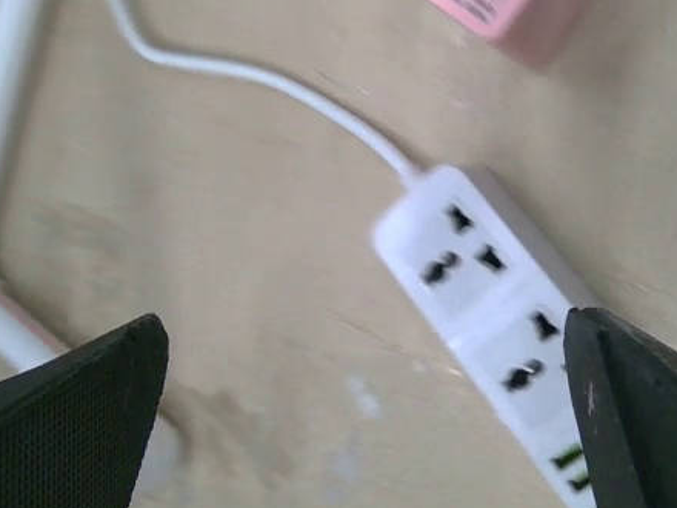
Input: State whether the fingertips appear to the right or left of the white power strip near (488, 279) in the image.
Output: left
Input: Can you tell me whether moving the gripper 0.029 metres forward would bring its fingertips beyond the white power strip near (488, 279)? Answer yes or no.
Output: no
